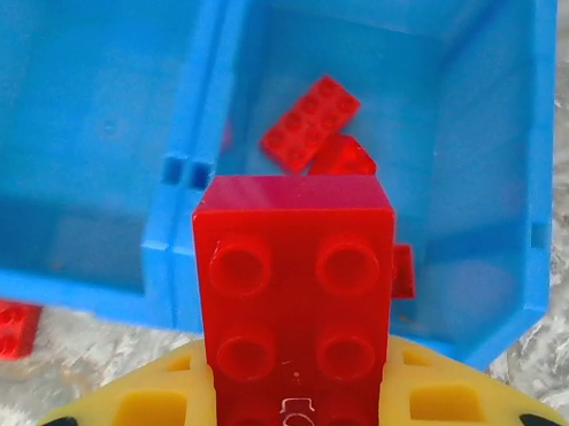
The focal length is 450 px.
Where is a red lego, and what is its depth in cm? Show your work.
Pixel: (328, 107)
Edges: (275, 160), (344, 90)
Size in the image = √((344 - 275)² + (160 - 90)²) = 98 px
Real size ≈ 6.4 cm
Depth = focal length · real size / size in the image = 450 · 6.4 / 98 = 29.4 cm
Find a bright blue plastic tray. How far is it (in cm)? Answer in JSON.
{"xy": [110, 64], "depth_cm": 30.0}
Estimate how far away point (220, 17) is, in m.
0.196
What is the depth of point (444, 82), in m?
0.311
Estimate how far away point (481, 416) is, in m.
0.062
